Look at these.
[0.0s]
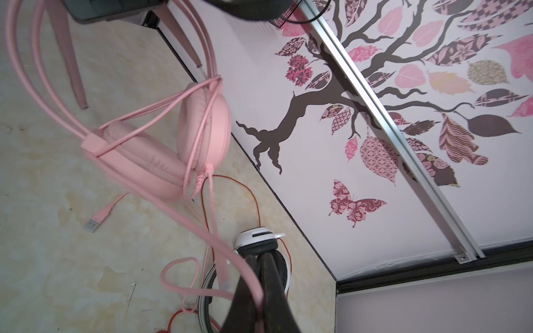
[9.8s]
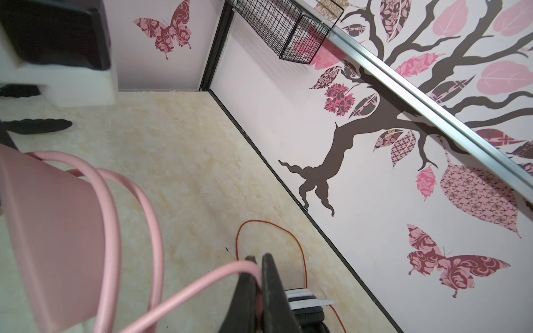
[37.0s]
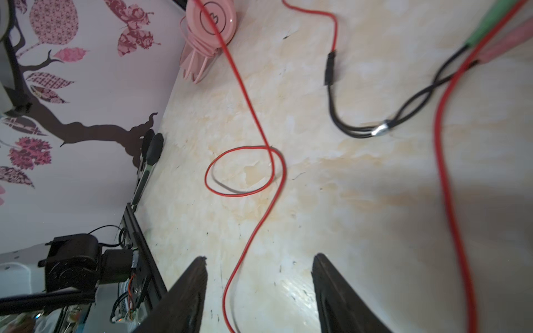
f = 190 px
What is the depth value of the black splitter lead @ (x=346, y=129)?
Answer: It's about 16.7 centimetres away.
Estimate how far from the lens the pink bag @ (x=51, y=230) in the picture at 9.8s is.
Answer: Maybe 8.9 centimetres.
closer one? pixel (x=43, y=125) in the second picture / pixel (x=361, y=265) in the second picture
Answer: Pixel (x=43, y=125) in the second picture, it seems.
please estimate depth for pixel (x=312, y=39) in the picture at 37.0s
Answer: Somewhere near 23.3 centimetres.
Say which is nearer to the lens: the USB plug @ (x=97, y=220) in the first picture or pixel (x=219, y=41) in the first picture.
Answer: The USB plug @ (x=97, y=220) in the first picture is nearer the lens.
